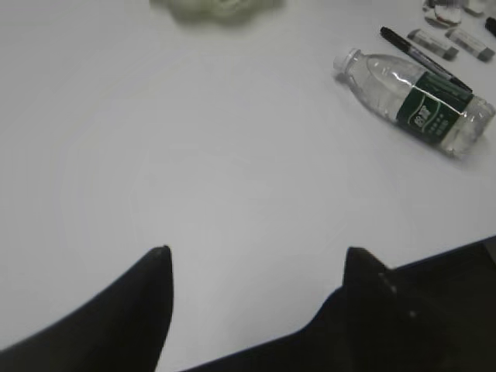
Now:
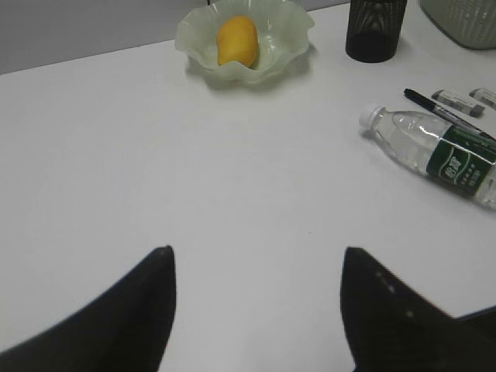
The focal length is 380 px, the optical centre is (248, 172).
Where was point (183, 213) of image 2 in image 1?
[152, 161]
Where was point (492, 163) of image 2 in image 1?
[460, 113]
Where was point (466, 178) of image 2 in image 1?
[433, 127]
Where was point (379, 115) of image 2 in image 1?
[354, 58]
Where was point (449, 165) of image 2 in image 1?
[418, 114]
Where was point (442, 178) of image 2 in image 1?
[410, 126]
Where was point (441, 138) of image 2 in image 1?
[413, 85]
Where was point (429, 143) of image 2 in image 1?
[402, 91]
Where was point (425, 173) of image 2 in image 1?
[394, 121]
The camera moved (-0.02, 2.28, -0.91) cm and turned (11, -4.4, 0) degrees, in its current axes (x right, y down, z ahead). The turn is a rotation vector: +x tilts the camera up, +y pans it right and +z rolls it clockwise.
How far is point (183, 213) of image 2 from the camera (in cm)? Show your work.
Same point in image 1: (152, 161)
Lens distortion: small
Corrected for the turn = (152, 161) rotated by (-11, 4.4, 0) degrees = (182, 234)
Disparity in y = 234 − 213 = 21 px
Pixels from centre = 234 − 172 = 62 px
Depth = (focal length × move down − pixels from centre × move ahead) ÷ disparity = (380 × 2.28 − 62 × (-0.91)) ÷ 21 = (866.4 − (-56.42)) ÷ 21 = 922.82 ÷ 21 = 43.9 cm
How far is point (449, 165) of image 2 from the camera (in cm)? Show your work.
Same point in image 1: (418, 114)
Lens distortion: small
Corrected for the turn = (418, 114) rotated by (-11, 4.4, 0) degrees = (452, 187)
Disparity in y = 187 − 165 = 22 px
Pixels from centre = 187 − 172 = 15 px
Depth = (focal length × move down − pixels from centre × move ahead) ÷ disparity = (380 × 2.28 − 15 × (-0.91)) ÷ 22 = (866.4 − (-13.65)) ÷ 22 = 880.05 ÷ 22 = 40.0 cm
